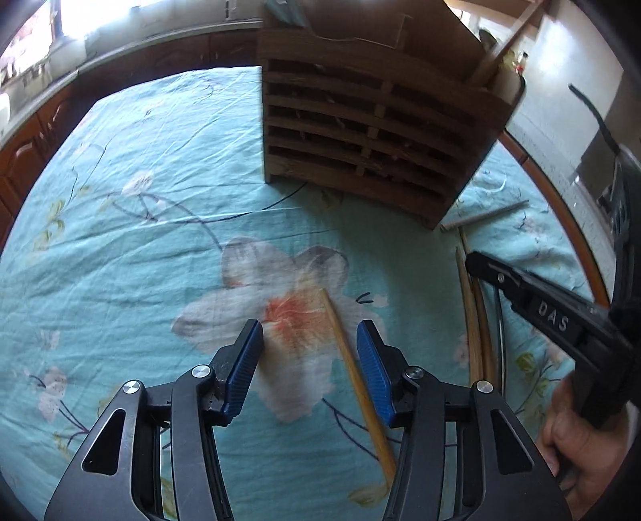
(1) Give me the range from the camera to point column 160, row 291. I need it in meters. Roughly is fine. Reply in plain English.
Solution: The distance from the camera to point column 160, row 291 is 0.13 meters.
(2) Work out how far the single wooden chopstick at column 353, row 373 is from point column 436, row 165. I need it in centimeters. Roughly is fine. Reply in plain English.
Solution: Between the single wooden chopstick at column 353, row 373 and point column 436, row 165, the distance is 13 centimeters.
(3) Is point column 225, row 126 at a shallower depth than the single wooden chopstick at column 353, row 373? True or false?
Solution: false
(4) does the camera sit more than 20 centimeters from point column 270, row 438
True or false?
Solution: false
